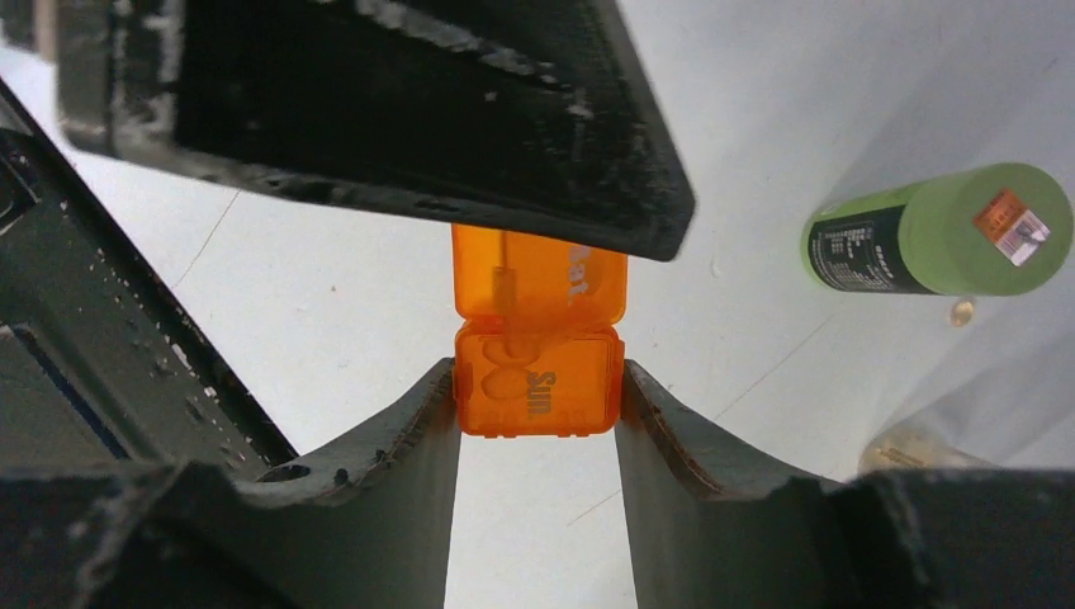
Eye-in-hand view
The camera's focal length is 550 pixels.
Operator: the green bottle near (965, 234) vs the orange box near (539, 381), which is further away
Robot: the green bottle
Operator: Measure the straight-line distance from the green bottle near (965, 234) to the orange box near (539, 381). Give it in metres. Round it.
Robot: About 0.18m, straight-line.
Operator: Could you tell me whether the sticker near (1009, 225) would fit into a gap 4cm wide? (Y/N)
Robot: Y
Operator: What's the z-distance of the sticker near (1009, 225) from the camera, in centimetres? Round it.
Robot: Roughly 20cm.
